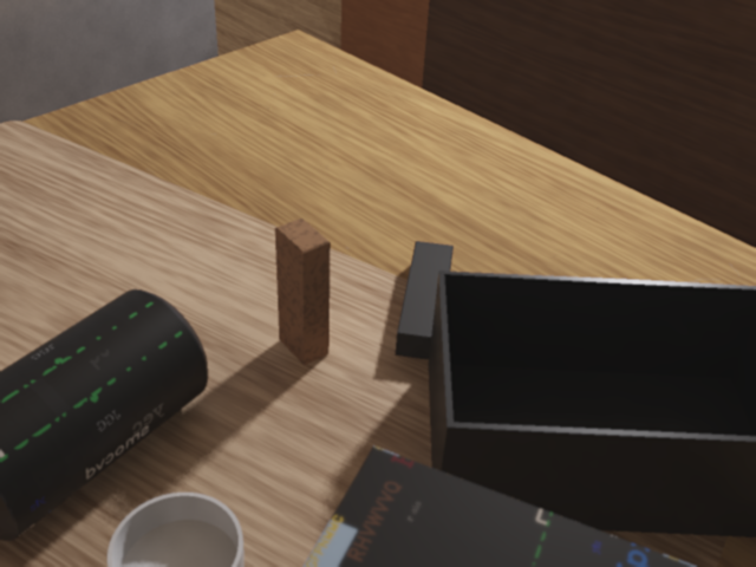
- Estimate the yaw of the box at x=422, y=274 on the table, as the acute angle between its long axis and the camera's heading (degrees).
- 7 degrees
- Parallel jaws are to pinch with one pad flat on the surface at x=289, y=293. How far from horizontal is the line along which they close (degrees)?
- 0 degrees
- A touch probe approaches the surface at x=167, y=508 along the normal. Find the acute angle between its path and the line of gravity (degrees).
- 89 degrees
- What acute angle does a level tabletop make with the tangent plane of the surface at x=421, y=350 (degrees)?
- 90 degrees
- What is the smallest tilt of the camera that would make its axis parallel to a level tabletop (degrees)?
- 39 degrees
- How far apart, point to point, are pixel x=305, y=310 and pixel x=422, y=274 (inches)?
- 3.8 inches
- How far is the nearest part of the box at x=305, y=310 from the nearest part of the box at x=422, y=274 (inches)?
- 1.5 inches
